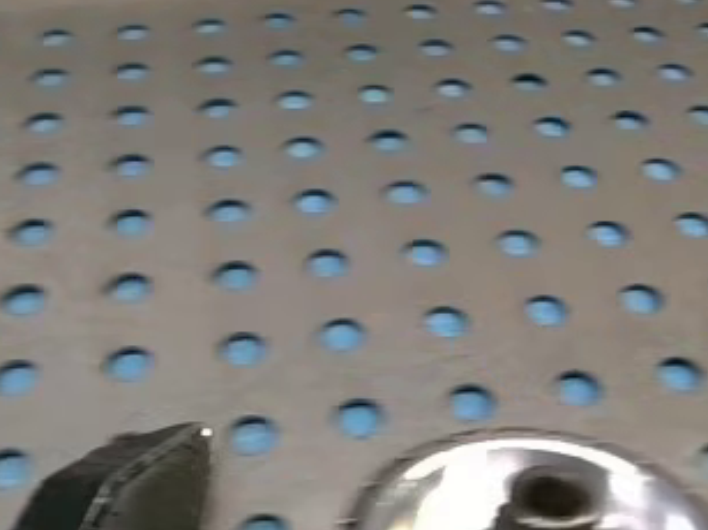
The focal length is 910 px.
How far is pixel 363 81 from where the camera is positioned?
17.5cm

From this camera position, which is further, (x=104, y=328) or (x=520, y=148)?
(x=520, y=148)

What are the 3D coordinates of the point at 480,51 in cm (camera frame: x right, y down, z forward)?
(2.5, -4.1, 18.3)

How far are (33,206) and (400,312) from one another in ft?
0.205

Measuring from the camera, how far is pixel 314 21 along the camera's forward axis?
191 mm

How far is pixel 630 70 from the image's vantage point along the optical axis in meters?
0.179

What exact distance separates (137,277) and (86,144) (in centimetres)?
3.4

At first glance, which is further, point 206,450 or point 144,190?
point 144,190

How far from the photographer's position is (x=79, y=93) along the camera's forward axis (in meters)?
0.172

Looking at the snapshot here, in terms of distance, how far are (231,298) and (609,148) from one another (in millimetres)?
73

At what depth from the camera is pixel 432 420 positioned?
117 mm

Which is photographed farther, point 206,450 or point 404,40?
point 404,40

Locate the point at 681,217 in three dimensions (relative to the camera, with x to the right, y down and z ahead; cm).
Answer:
(5.4, -0.8, 15.0)

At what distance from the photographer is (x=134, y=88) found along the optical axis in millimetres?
174

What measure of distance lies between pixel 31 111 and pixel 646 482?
0.132m

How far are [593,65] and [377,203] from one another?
2.38 inches

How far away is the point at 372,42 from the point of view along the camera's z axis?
0.608ft

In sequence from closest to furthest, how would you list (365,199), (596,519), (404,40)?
(596,519), (365,199), (404,40)

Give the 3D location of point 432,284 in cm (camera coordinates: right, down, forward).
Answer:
(1.2, 0.3, 13.5)

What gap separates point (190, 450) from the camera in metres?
0.102

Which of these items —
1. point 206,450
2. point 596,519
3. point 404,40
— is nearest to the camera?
point 596,519

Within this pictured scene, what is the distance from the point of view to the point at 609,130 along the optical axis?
0.541 feet

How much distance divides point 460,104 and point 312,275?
2.04 inches
